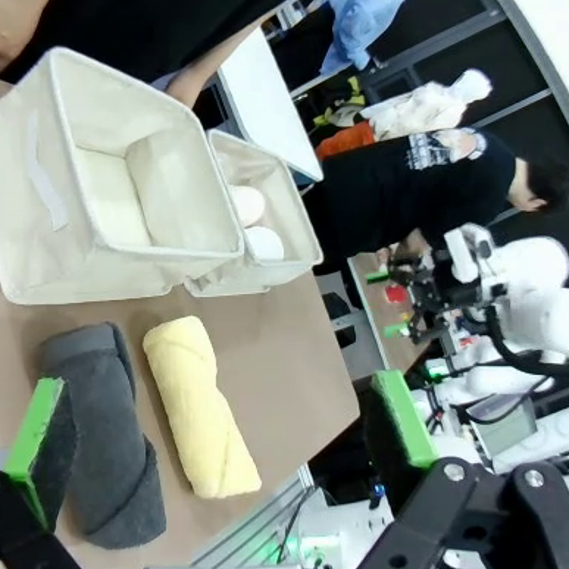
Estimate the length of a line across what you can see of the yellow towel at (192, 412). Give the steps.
Physical span ≈ 7.0 cm
Edge pixels: (169, 421), (226, 401)
Span in the image = √((226 − 169)² + (421 − 401)²) = 60 px
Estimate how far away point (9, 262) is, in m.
0.489
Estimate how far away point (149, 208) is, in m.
0.719
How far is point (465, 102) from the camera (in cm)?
304.7
